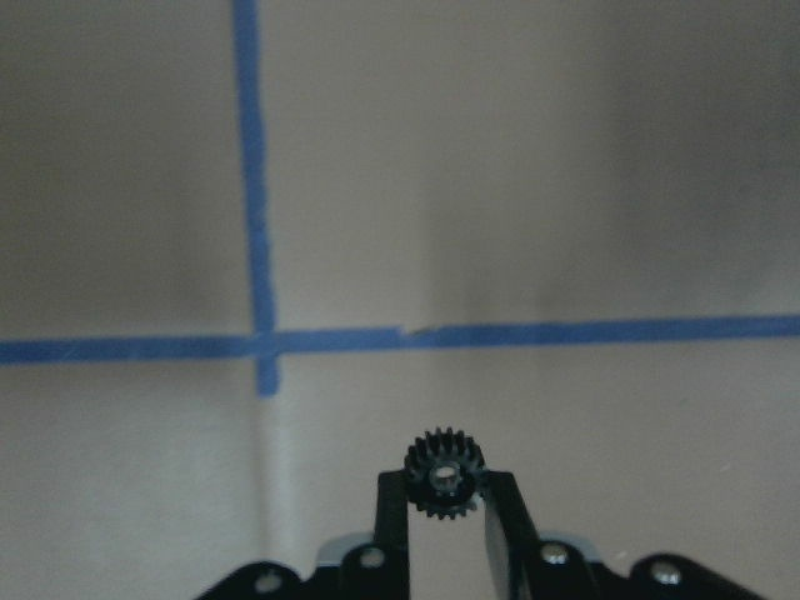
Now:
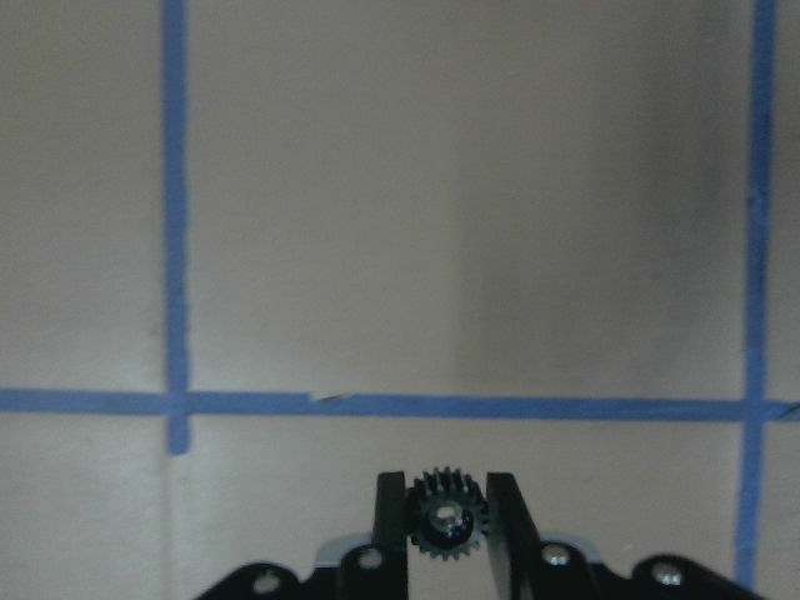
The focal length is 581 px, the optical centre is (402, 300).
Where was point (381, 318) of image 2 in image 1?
[467, 246]
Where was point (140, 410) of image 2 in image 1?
[228, 353]
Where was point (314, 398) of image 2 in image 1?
[404, 331]
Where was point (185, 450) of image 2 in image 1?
[274, 391]
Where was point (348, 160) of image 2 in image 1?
[426, 83]
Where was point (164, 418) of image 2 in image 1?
[252, 359]
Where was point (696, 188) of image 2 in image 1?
[785, 95]
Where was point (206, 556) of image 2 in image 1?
[302, 497]
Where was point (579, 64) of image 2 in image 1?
out of view
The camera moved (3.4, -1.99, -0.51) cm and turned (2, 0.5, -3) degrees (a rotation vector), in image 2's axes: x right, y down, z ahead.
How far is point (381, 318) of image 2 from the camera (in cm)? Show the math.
Match in image 1: (467, 246)
Lens distortion: small
Corrected for the turn = (467, 246) rotated by (-2, -0.5, 3) degrees = (464, 270)
Disparity in x = 464 - 381 = 83 px
Pixels from centre = 464 - 402 = 62 px
Depth = (focal length * move right - pixels from centre * move ahead) / disparity = (581 * 3.4 - 62 * (-0.51)) / 83 = (1975.4 - (-31.62)) / 83 = 2007.02 / 83 = 24.2 cm
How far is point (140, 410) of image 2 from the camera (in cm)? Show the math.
Match in image 1: (228, 353)
Lens distortion: small
Corrected for the turn = (228, 353) rotated by (-2, -0.5, 3) degrees = (219, 364)
Disparity in x = 219 - 140 = 79 px
Pixels from centre = 219 - 402 = -183 px
Depth = (focal length * move right - pixels from centre * move ahead) / disparity = (581 * 3.4 - (-183) * (-0.51)) / 79 = (1975.4 - 93.33) / 79 = 1882.07 / 79 = 23.8 cm
